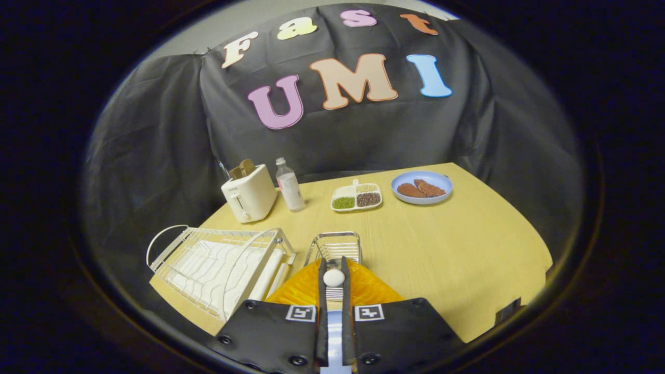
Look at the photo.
Q1. For the log: distance between the orange plate at (374, 292) and the cream toaster at (249, 195)?
A1. Around 51.5 centimetres

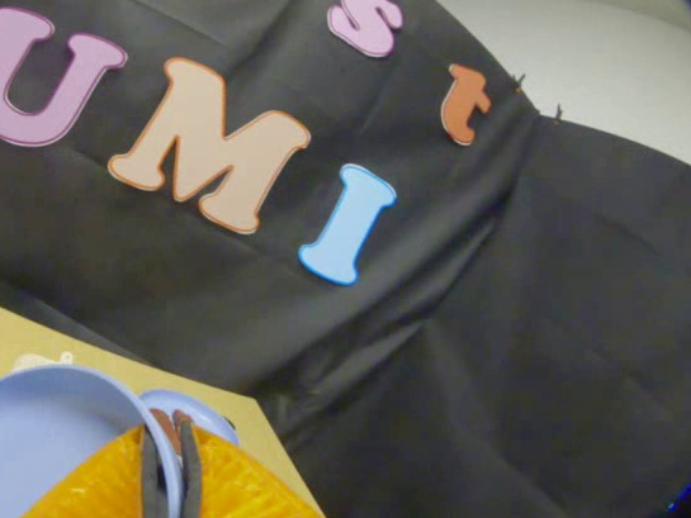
Q2. For the log: distance between the point at (394, 332) and the point at (336, 405)?
A2. Around 28.8 centimetres

